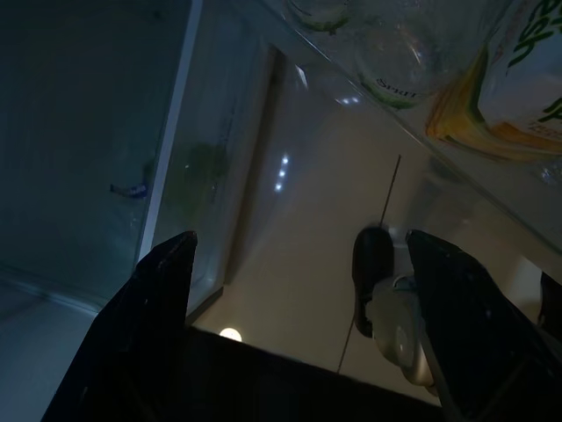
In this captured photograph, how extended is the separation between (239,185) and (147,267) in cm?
52.9

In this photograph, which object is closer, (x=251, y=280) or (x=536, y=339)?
(x=536, y=339)

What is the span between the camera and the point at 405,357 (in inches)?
12.82

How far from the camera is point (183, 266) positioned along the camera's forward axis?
0.097 metres

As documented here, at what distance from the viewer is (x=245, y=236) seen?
630 millimetres

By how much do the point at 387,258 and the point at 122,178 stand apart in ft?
1.438

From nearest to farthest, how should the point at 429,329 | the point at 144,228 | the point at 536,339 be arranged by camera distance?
the point at 536,339 → the point at 429,329 → the point at 144,228

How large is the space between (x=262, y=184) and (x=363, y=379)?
0.397 metres

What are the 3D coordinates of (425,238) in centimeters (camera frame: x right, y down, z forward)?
(4.1, 0.8, 10.1)

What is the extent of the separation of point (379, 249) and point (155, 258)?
0.554m

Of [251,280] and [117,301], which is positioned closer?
[117,301]

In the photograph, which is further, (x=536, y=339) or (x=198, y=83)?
(x=198, y=83)

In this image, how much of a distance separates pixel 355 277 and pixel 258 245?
179 mm

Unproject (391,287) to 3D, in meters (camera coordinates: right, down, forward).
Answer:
(0.122, 0.085, 0.391)

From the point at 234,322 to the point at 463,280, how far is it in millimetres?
612

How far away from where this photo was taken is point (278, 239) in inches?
24.90

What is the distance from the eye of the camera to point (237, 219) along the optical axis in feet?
2.051

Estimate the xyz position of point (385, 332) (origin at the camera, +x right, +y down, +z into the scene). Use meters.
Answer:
(0.113, 0.131, 0.381)

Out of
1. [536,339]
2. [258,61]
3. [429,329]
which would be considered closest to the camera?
[536,339]

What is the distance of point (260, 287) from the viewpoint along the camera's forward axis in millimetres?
643

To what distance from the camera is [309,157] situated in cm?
61.0

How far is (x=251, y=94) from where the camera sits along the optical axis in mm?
562

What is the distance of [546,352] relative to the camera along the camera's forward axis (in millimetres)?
64
